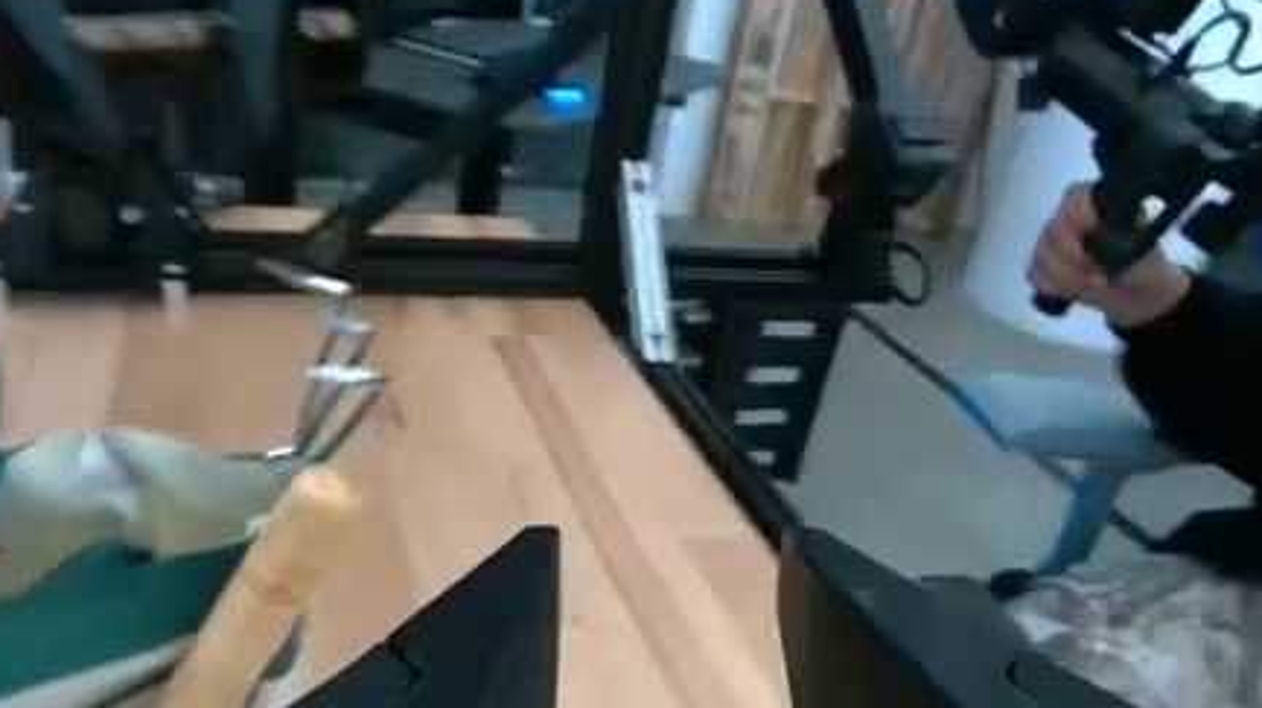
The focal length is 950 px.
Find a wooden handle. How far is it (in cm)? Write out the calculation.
Pixel: (263, 598)
Edge pixels: (219, 597), (283, 636)
Size in the image = sqrt((283 - 219)^2 + (636 - 597)^2) = 75 px
Physical size ≈ 1.7 cm
Distance from the camera = focal length * physical size / size in the image = 950 * 1.7 / 75 = 21.5 cm
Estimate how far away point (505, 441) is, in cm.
55.1
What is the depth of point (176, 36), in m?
0.375
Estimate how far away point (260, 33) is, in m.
0.382
